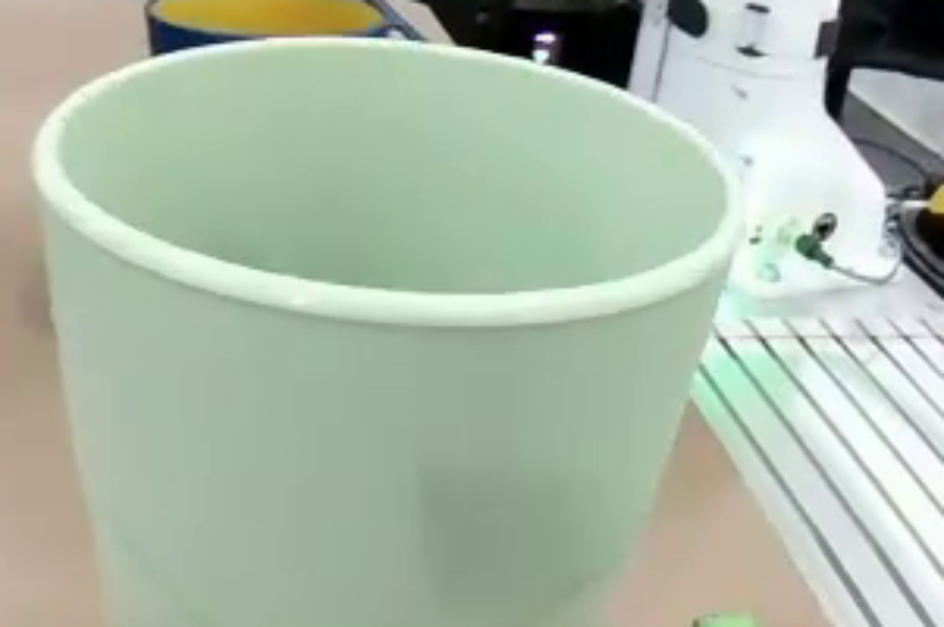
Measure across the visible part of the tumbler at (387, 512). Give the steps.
Physical span ≈ 7.0 cm
Edge pixels: (97, 553), (659, 475)
Span in the image = sqrt((659 - 97)^2 + (553 - 475)^2) = 567 px
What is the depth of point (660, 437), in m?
0.13
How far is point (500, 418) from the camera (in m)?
0.11
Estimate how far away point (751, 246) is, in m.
0.74
